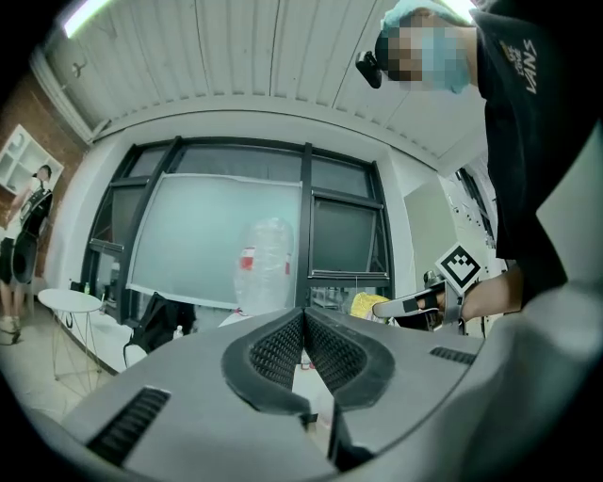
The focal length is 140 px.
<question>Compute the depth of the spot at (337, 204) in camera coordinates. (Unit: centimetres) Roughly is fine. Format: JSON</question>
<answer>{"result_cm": 160}</answer>
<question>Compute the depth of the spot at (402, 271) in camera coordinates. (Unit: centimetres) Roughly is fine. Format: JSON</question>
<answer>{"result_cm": 127}</answer>
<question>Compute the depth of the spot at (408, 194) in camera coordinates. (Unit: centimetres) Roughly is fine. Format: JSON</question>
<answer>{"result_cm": 127}</answer>
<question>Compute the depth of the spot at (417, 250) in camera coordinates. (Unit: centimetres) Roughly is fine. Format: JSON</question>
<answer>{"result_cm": 114}</answer>
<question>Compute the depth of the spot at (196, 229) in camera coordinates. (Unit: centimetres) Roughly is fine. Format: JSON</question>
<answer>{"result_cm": 120}</answer>
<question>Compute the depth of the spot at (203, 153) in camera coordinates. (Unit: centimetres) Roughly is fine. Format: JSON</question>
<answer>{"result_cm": 148}</answer>
